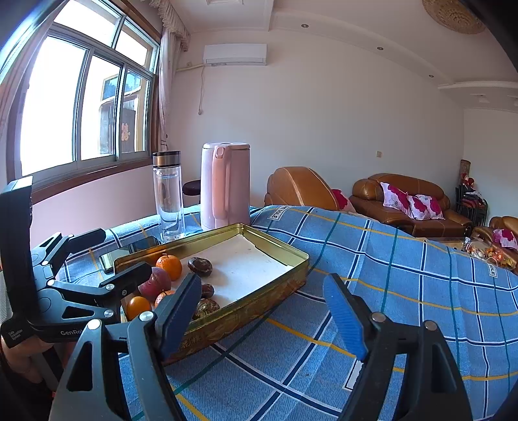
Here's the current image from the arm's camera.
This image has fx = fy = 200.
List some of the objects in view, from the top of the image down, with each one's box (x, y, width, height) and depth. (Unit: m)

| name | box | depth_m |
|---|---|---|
| pink electric kettle | [200, 143, 50, 88] | 0.413 |
| clear glass bottle | [153, 151, 32, 91] | 0.384 |
| brown leather sofa | [264, 167, 76, 43] | 1.376 |
| brown leather sofa | [350, 173, 122, 65] | 2.275 |
| pink floral pillow | [380, 182, 33, 37] | 1.996 |
| pink floral pillow | [332, 189, 24, 24] | 1.902 |
| pink floral pillow | [407, 195, 24, 26] | 1.908 |
| gold metal tray | [114, 224, 195, 140] | 0.190 |
| orange tangerine | [155, 255, 27, 26] | 0.297 |
| dark brown chestnut | [188, 257, 25, 20] | 0.311 |
| dark brown chestnut | [201, 283, 14, 16] | 0.260 |
| dark brown chestnut | [193, 299, 27, 21] | 0.228 |

